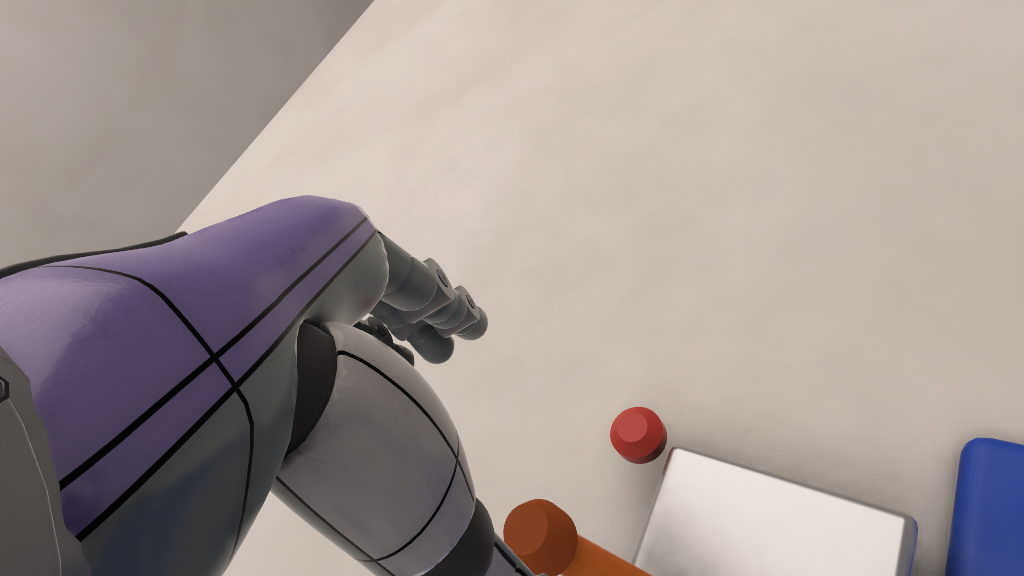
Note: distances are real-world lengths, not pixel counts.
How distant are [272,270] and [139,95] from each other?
1827 mm

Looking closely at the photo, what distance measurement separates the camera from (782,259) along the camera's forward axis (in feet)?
1.158

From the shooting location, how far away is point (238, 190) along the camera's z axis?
88.0 cm

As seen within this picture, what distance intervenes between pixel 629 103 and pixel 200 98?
1.575 meters

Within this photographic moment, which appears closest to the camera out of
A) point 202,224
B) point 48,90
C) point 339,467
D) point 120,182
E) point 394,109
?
point 339,467

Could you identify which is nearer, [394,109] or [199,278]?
[199,278]

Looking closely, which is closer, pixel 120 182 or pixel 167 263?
pixel 167 263

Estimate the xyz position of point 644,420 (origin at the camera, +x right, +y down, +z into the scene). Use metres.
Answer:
(0.067, 0.067, 0.286)

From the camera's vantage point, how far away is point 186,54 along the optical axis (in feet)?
5.297

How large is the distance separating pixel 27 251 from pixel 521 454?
1596 millimetres

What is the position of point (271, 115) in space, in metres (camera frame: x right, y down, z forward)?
(-0.779, -0.559, 1.824)

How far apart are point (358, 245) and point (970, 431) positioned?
11.29 inches

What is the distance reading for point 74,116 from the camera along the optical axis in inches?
56.41

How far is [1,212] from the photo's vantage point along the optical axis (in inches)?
52.98

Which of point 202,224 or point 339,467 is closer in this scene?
point 339,467

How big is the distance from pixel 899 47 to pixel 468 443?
0.420 m

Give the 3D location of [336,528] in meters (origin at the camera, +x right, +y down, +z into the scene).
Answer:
(-0.028, 0.039, 0.091)

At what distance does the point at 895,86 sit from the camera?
1.278 ft

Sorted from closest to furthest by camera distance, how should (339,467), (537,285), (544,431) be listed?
(339,467) < (544,431) < (537,285)

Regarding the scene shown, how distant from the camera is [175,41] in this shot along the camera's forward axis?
158.9 cm

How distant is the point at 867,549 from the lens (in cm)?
21.5

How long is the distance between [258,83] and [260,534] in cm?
170.3

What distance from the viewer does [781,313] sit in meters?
0.332
